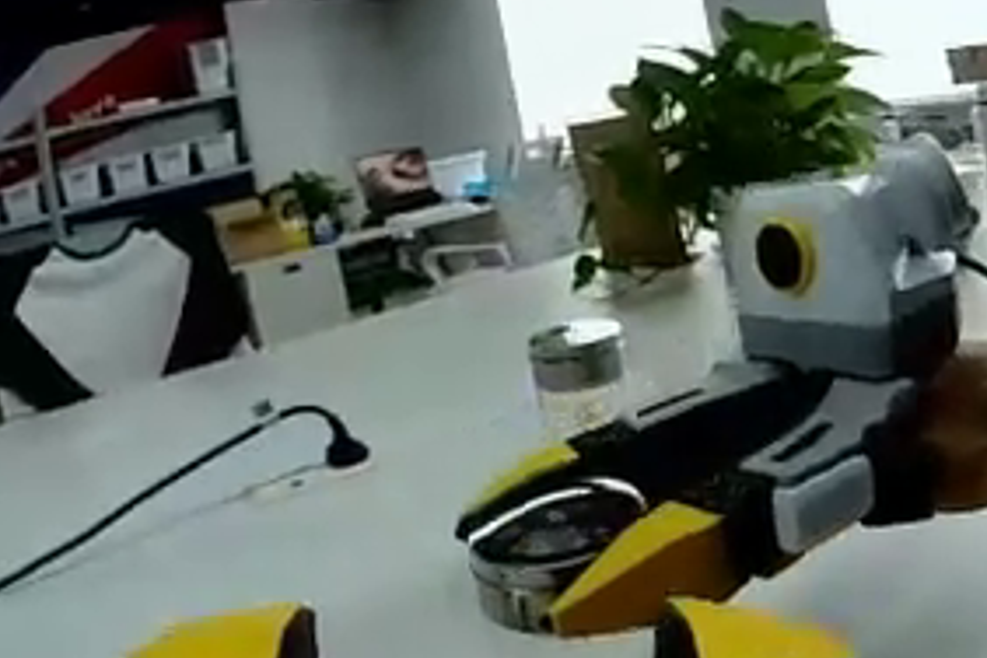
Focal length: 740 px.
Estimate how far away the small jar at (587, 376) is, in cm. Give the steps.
Actual size ≈ 5.0 cm
Edge pixels: (535, 381), (626, 373)
Apparent size = sqrt((626 - 535)^2 + (381 - 373)^2) = 91 px
Depth = focal length * actual size / apparent size = 740 * 5.0 / 91 = 40.7 cm
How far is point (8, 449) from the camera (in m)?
0.830
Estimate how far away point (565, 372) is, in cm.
39.2
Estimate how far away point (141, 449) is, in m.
0.741
